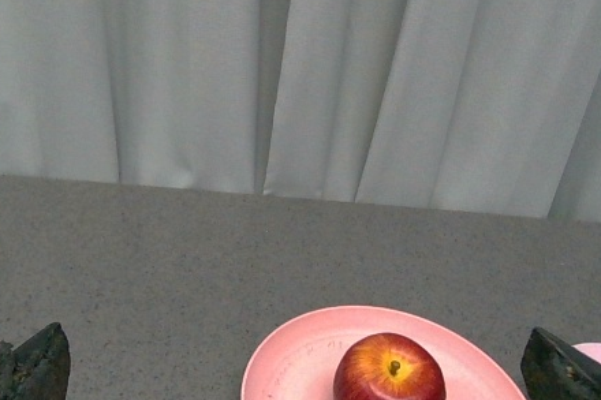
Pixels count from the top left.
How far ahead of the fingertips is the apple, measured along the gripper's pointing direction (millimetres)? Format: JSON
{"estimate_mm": 200}
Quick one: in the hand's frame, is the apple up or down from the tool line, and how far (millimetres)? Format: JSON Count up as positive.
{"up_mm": -205}
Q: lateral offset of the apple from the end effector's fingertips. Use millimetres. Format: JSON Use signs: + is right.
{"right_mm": 92}
